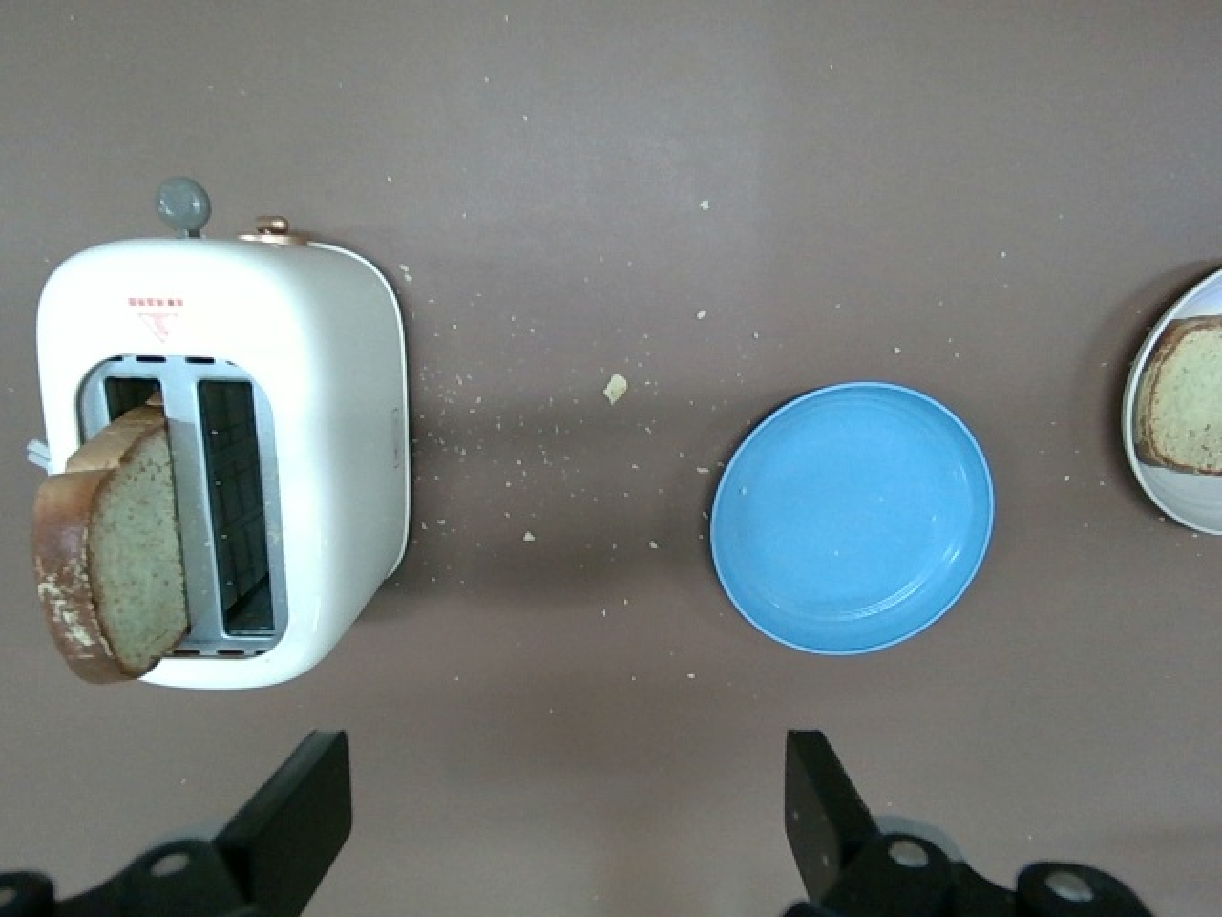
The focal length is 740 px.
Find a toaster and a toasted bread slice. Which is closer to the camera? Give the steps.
Toaster: at (264, 333), depth ≈ 32.9 cm
Toasted bread slice: at (107, 554), depth ≈ 29.8 cm
Comparison: 29.8 < 32.9
Closer: toasted bread slice
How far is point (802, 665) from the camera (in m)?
0.565
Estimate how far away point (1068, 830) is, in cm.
61.5
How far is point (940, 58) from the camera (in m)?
0.461
